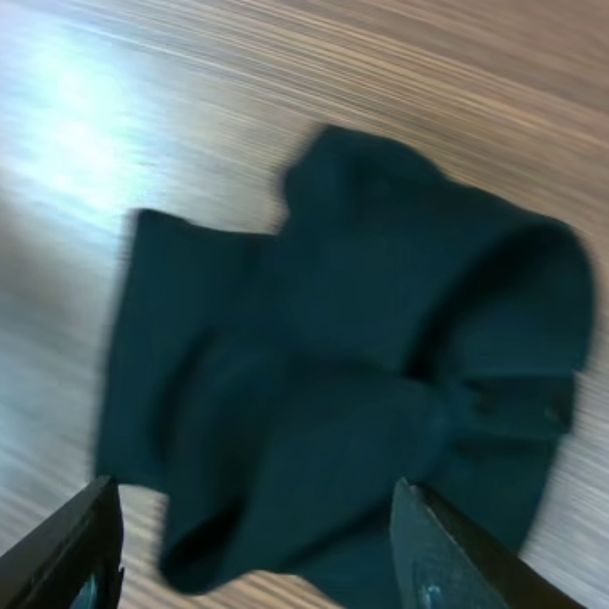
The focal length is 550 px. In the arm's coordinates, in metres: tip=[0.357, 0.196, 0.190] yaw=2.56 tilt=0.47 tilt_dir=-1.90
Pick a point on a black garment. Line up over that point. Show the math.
Black garment: pixel (347, 354)
Going straight down, the gripper lands at: (317, 380)
Offset right in the picture ~ 0.016 m
Offset up in the picture ~ 0.013 m
Picture right, in the arm's axes = (cos(yaw), sin(yaw)) = (cos(2.56), sin(2.56)) = (-0.836, 0.549)
Picture up, in the arm's axes = (-sin(yaw), cos(yaw)) = (-0.549, -0.836)
Move = offset right * picture right + offset up * picture up = 0.016 * (-0.836, 0.549) + 0.013 * (-0.549, -0.836) = (-0.021, -0.002) m
Goal = tip + move = (0.357, 0.196) + (-0.021, -0.002) = (0.336, 0.194) m
Distance to move = sqrt((-0.021)**2 + (-0.002)**2) = 0.021 m
Lined up before the move (within 0.02 m)? 0.021 >= 0.02, so no
